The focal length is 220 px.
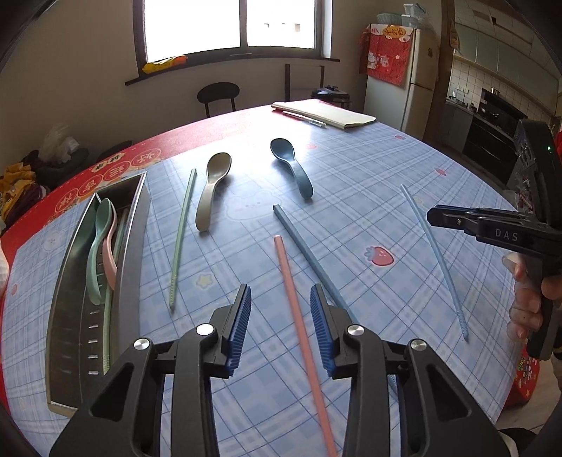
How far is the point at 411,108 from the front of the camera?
125.7cm

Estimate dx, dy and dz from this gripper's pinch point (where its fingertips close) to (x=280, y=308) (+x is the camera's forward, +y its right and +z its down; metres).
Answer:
(0.031, 0.001, 0.023)

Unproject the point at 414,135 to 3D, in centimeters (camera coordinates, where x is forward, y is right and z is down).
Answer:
(149.6, 119.6, -87.4)

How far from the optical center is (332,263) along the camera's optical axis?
191 mm

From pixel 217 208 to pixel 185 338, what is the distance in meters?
0.194

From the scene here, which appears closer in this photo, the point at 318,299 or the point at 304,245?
the point at 318,299

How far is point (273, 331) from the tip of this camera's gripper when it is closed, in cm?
4.1

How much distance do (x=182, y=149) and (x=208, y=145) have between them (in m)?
0.056

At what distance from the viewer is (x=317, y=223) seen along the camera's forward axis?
0.747ft

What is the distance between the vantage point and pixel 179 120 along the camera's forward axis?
103.8 centimetres

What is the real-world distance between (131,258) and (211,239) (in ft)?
0.273

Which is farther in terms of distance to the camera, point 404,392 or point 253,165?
point 253,165

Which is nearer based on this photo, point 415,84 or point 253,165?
point 253,165

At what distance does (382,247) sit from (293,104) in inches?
21.82

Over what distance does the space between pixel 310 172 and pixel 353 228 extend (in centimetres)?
12.0

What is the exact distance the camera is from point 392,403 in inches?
4.02

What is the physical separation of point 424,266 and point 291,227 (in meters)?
0.145

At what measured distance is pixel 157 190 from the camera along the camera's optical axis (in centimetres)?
28.1

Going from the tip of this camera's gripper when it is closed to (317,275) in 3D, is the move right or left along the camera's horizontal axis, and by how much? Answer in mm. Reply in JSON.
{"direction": "right", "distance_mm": 33}

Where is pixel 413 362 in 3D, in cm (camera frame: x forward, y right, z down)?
(5.4, 4.6, 4.4)

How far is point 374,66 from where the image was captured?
1.275 metres

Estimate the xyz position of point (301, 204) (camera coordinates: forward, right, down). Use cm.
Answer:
(24.9, 2.6, -3.4)

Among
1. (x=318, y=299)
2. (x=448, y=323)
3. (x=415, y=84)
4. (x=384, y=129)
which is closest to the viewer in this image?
(x=318, y=299)

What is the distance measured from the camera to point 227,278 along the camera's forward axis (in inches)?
7.12

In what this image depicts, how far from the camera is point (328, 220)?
0.229m

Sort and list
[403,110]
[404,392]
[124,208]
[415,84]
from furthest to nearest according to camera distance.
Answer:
1. [403,110]
2. [415,84]
3. [124,208]
4. [404,392]

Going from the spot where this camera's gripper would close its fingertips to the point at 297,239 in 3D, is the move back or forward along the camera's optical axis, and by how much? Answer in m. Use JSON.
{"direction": "forward", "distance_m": 0.074}
